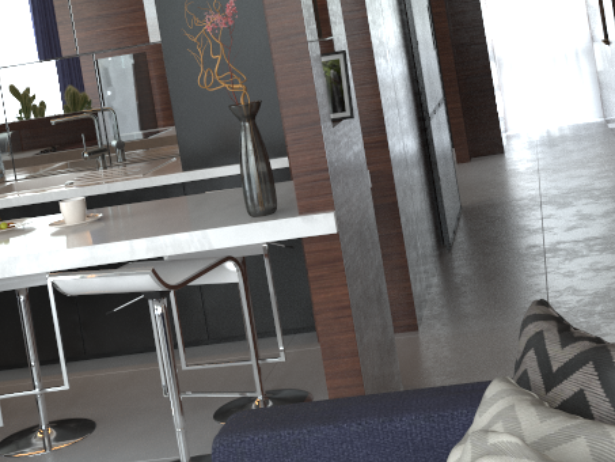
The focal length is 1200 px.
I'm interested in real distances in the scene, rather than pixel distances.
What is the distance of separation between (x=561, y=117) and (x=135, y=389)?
6654 millimetres

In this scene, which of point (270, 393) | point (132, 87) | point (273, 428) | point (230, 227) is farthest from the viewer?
point (132, 87)

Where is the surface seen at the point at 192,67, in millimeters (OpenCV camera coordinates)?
(-491, -690, 5075)

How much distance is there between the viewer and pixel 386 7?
541 centimetres

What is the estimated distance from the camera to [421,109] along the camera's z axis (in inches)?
249

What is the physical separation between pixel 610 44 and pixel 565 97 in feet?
9.02

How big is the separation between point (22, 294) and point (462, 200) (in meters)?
3.96

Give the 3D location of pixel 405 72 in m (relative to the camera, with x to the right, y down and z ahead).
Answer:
(0.48, -0.76, 5.81)

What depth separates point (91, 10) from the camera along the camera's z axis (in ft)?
18.3

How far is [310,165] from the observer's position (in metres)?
3.50

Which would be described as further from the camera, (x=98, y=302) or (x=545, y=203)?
(x=545, y=203)

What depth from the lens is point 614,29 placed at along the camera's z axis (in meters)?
7.26

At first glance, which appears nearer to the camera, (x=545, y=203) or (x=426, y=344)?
(x=426, y=344)

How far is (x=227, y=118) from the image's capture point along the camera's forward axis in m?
5.09

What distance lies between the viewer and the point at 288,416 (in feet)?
8.58

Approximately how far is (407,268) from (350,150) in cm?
112

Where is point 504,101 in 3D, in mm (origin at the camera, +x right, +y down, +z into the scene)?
(1773, -1154, 10715)

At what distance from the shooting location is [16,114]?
597 centimetres

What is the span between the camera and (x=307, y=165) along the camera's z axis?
351 cm

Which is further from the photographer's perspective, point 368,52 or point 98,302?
point 98,302

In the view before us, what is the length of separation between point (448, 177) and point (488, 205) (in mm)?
666

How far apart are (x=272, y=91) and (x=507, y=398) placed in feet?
9.90

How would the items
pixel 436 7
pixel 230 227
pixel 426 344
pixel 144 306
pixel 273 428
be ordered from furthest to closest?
pixel 436 7 > pixel 144 306 > pixel 426 344 > pixel 230 227 > pixel 273 428
